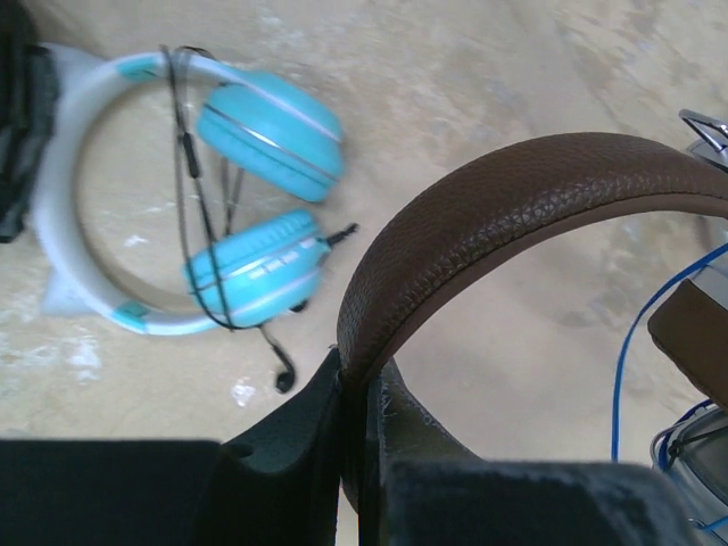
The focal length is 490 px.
Depth estimate for the spot at pixel <266, 216>, please. Answer in inches.

~13.8 in.

is the camera less than 8 in away from the padded brown-and-silver headphones at <539, 188>

Yes.

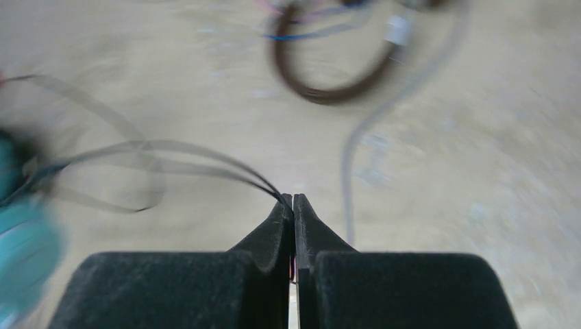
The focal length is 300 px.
Depth estimate for the spot at pixel <236, 22>, please. Answer in inches.

~15.9 in.

is the camera less than 20 in away from the spot at pixel <430, 176>

Yes.

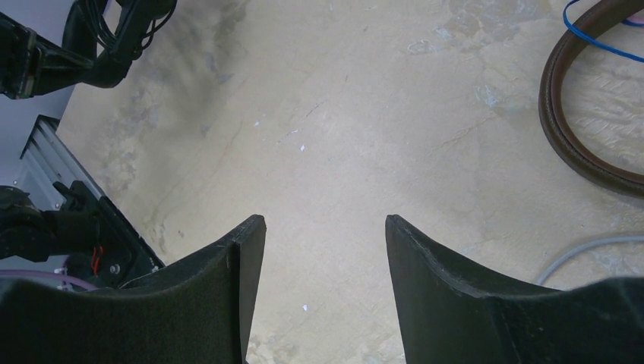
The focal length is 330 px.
Depth estimate for the spot at pixel <510, 174>, please. Answer in inches.

~10.4 in.

is the camera less than 8.5 in away from the spot at pixel <465, 121>

No.

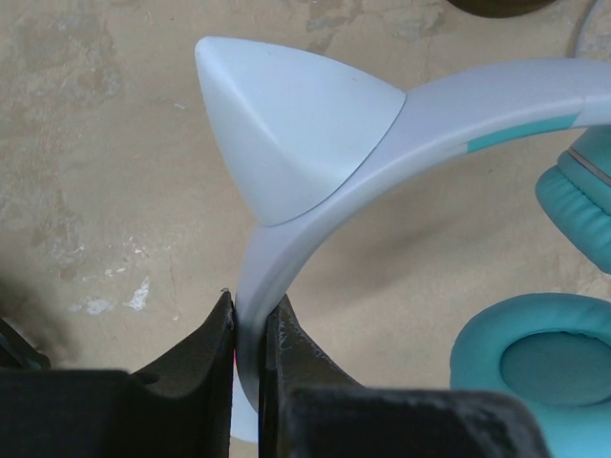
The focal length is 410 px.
Depth estimate for the white headband at <444, 105>, please. Answer in inches.

~3.7 in.

is the camera less than 25 in away from the spot at pixel <470, 24>

Yes.

